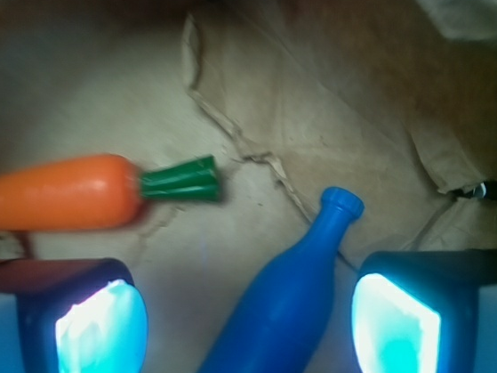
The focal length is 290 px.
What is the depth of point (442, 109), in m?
0.119
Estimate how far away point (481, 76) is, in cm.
9.4
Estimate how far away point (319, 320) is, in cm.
10.3
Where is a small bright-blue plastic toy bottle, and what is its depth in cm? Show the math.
Position in the image: (265, 345)
Opposite edges: (254, 278), (327, 321)
Size in pixels = √((327 - 254)² + (321 - 278)²) = 85 px
True size ≈ 3.0 cm
Depth = focal length × true size / size in pixels = 290 × 3.0 / 85 = 10.2 cm
